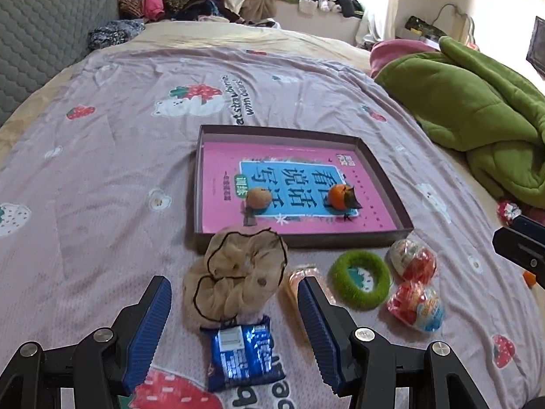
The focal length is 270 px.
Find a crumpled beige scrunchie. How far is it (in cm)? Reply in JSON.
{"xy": [237, 275], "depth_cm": 25.1}
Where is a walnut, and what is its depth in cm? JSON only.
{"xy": [258, 199], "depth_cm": 34.2}
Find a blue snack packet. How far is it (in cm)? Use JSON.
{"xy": [244, 352], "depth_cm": 21.2}
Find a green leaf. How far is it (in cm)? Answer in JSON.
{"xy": [342, 196], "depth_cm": 35.2}
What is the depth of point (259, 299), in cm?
23.4
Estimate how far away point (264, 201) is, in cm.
34.3
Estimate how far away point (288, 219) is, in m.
0.350
